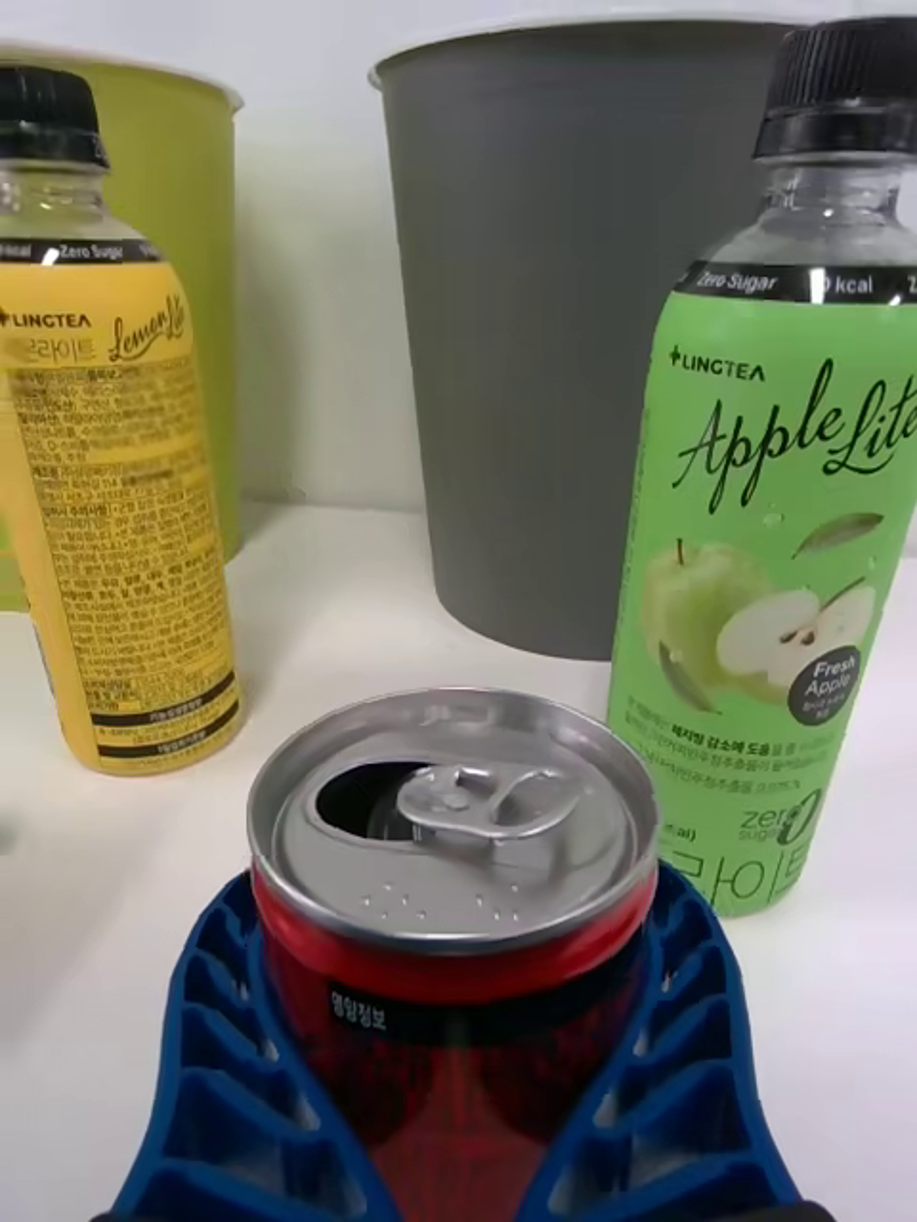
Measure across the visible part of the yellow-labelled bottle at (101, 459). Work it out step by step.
Real size: about 20.6 cm
Opposite edges: (50, 70), (143, 775)
Size in pixels = sqrt((143 - 50)^2 + (775 - 70)^2) = 711 px
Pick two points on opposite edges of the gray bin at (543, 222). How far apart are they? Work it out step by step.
Real size: about 22.5 cm
Opposite edges: (581, 27), (581, 657)
Size in pixels = 657 - 27 = 630 px
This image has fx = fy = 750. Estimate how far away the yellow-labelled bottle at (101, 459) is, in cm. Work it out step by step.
Distance = focal length * real size / size in pixels = 750 * 20.6 / 711 = 21.7 cm
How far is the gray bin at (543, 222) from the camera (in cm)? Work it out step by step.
Distance = focal length * real size / size in pixels = 750 * 22.5 / 630 = 26.8 cm
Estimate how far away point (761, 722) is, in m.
0.177
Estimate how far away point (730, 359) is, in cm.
14.8
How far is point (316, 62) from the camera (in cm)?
40.6
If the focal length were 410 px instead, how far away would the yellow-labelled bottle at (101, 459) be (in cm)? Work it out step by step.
Distance = focal length * real size / size in pixels = 410 * 20.6 / 711 = 11.9 cm
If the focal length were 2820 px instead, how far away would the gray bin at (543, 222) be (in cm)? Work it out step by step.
Distance = focal length * real size / size in pixels = 2820 * 22.5 / 630 = 100.7 cm
